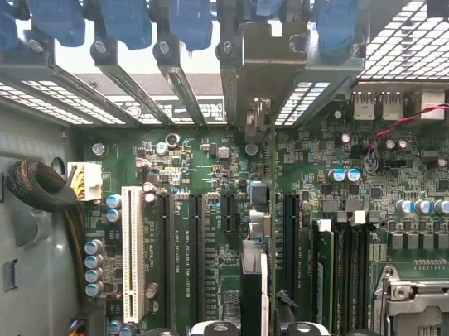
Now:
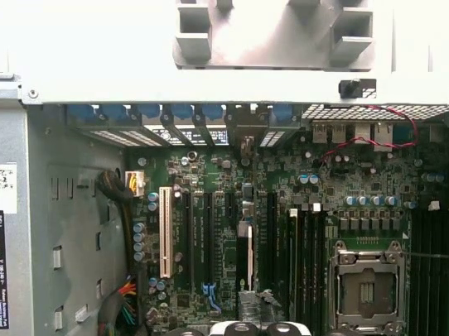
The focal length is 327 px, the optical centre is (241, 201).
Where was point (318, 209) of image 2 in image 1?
[362, 220]
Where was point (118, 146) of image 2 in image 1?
[58, 123]
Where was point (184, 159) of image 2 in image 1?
[160, 145]
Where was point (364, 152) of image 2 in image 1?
[426, 136]
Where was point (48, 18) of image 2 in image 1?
out of view
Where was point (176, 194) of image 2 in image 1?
[149, 197]
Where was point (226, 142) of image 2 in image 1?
[223, 121]
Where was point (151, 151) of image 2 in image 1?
[112, 134]
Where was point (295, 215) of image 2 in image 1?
[327, 229]
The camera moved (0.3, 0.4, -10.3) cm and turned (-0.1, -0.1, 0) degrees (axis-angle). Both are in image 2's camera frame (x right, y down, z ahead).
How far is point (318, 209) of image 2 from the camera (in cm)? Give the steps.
In image 1: (362, 220)
Lens distortion: small
With the camera's turn undone = (362, 220) rotated by (0.1, 0.1, 0) degrees = (363, 219)
Shift in x = 363 − 318 = 45 px
Pixels from centre = 363 − 241 = 122 px
Depth = (focal length × move right − pixels from centre × move ahead) / shift = (327 × 0.3 − 122 × (-10.3)) / 45 = (98.1 − (-1256.6)) / 45 = 1354.7 / 45 = 30.1 cm
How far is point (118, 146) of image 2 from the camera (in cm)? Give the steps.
In image 1: (58, 123)
Lens distortion: small
With the camera's turn undone = (58, 123) rotated by (0.1, 0.1, 0) degrees = (59, 122)
Shift in x = 59 − 118 = -59 px
Pixels from centre = 59 − 241 = -182 px
Depth = (focal length × move right − pixels from centre × move ahead) / shift = (327 × 0.3 − (-182) × (-10.3)) / (-59) = (98.1 − 1874.6) / (-59) = -1776.5 / (-59) = 30.1 cm
